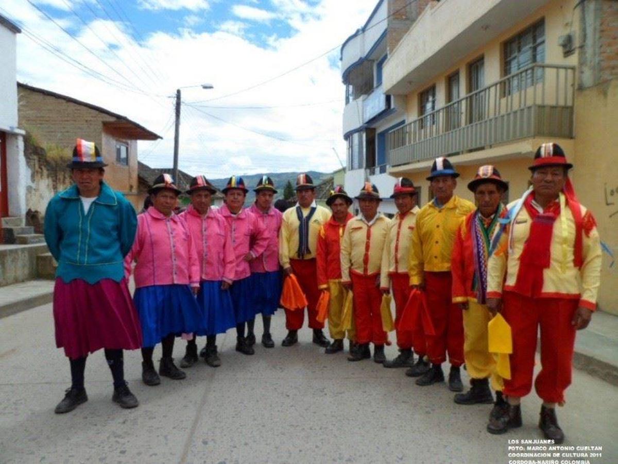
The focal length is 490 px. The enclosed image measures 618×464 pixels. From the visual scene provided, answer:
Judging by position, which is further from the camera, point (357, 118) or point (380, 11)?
point (357, 118)

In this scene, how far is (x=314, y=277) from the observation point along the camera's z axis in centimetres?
588

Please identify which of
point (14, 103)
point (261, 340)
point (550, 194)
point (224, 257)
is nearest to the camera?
point (550, 194)

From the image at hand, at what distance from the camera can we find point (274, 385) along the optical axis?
4.50 metres

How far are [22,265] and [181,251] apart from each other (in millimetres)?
7233

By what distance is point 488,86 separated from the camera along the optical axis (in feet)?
33.1

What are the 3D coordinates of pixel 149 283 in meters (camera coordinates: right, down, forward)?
(-1.46, 0.47, 4.50)

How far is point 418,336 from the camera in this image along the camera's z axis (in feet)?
15.2

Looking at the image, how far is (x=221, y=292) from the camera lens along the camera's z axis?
17.0 ft

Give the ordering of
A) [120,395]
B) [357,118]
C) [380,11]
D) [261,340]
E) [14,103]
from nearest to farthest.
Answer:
[120,395] → [261,340] → [14,103] → [380,11] → [357,118]

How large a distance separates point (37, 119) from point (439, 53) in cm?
1651

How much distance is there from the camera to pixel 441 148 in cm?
1277

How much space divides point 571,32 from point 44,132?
1970 centimetres

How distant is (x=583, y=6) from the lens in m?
7.99

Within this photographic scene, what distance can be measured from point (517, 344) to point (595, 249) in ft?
2.70

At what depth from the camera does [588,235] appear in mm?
3250

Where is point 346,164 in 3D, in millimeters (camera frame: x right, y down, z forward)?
(2076, -3686, 26969)

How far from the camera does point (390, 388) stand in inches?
174

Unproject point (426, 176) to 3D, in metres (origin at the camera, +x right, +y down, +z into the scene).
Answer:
(3.72, -1.77, 15.61)

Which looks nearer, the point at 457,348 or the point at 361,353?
the point at 457,348

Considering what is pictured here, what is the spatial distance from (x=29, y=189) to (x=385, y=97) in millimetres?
12522

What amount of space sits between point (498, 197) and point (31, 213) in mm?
12748

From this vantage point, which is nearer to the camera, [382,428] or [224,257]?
[382,428]
